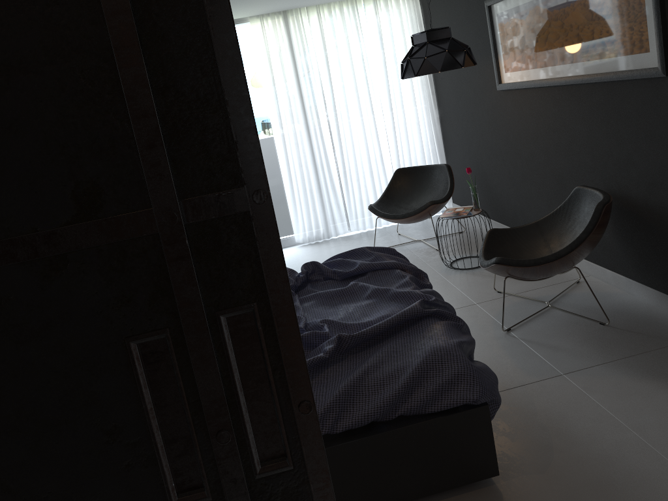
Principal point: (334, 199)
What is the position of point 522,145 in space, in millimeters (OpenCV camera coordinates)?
(1514, -432, 4618)

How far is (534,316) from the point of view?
3567 millimetres

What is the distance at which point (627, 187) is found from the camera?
11.2ft

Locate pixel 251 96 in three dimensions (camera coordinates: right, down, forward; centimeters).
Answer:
(-89, -110, 619)

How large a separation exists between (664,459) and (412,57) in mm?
3040

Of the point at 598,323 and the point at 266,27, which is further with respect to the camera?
the point at 266,27

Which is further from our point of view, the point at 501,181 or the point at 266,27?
the point at 266,27

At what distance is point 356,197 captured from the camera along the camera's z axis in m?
6.44

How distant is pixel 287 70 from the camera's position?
6092mm

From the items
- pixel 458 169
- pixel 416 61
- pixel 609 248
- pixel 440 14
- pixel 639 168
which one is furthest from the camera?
pixel 458 169

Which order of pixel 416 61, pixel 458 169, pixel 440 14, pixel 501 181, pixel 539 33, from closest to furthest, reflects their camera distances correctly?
pixel 539 33 < pixel 416 61 < pixel 501 181 < pixel 440 14 < pixel 458 169

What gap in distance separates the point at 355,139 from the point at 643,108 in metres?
3.50

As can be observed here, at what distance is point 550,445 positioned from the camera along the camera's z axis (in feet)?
7.77

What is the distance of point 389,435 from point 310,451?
51.3 inches

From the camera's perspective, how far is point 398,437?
2108mm

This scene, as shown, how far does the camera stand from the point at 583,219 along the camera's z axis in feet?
12.0

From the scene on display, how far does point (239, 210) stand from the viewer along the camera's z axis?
0.84 meters

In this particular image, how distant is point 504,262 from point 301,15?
3.74m

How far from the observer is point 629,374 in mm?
2760

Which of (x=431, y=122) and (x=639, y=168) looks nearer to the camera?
(x=639, y=168)

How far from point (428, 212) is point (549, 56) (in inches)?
71.3

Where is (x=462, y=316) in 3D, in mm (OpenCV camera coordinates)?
(836, 767, 3757)

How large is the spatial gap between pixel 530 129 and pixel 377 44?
2358 mm
